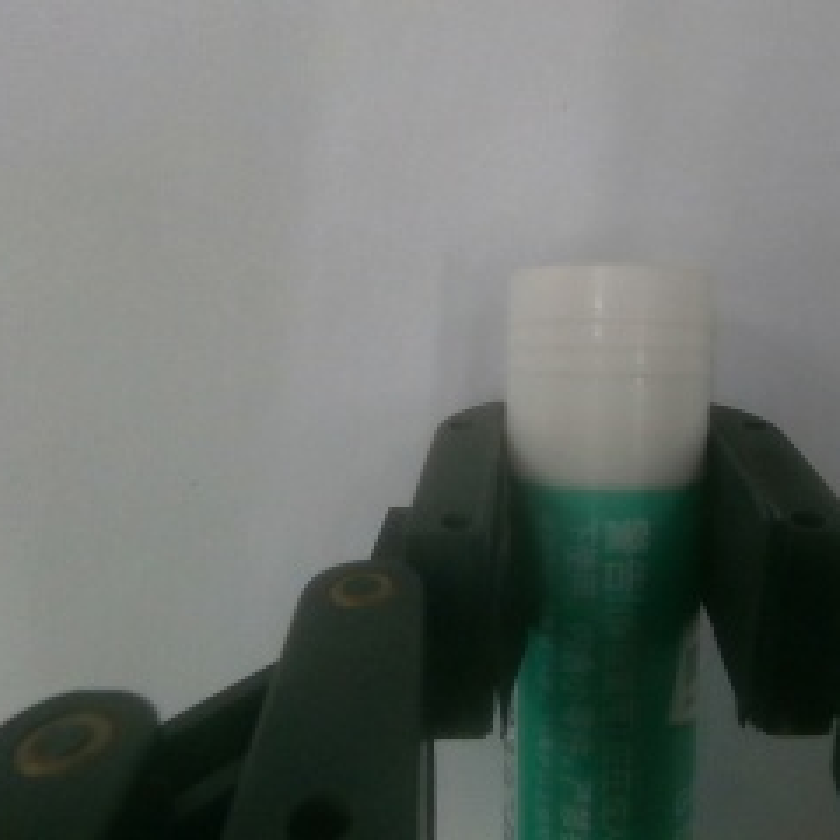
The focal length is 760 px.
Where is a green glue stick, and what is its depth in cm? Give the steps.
Position in the image: (607, 323)
Endpoints: (530, 553), (694, 553)
Size in the image = 694 - 530 = 164 px
True size ≈ 1.7 cm
Distance = focal length · true size / size in the image = 760 · 1.7 / 164 = 7.9 cm
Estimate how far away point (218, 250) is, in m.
0.12
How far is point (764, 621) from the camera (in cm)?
7.1
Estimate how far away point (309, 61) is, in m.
0.11
